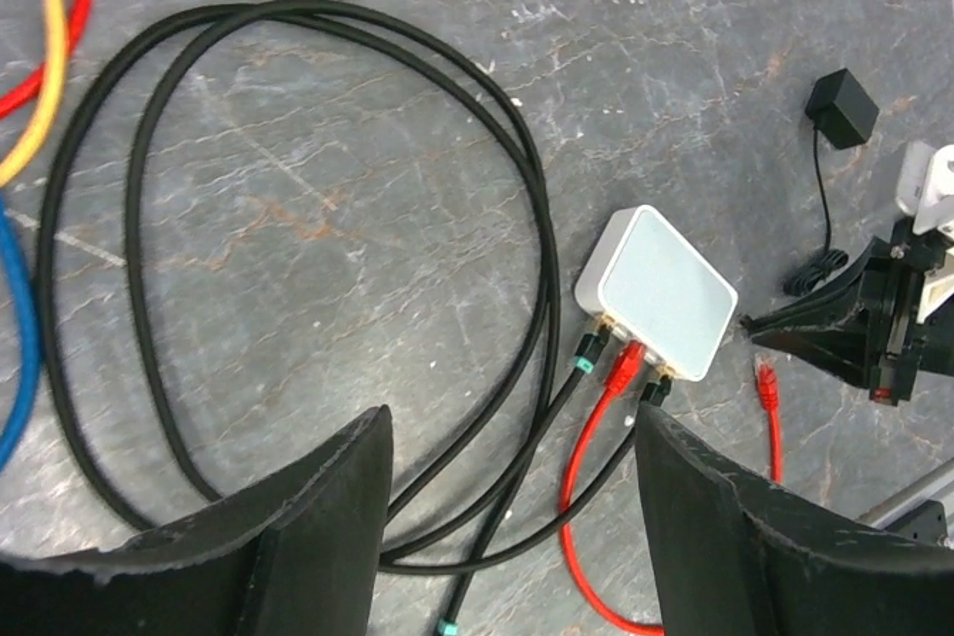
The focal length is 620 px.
depth from camera for the black switch
Give it in metres.

Approx. 0.457 meters.

The black switch — how long is it in metres?

Approx. 0.058 meters.

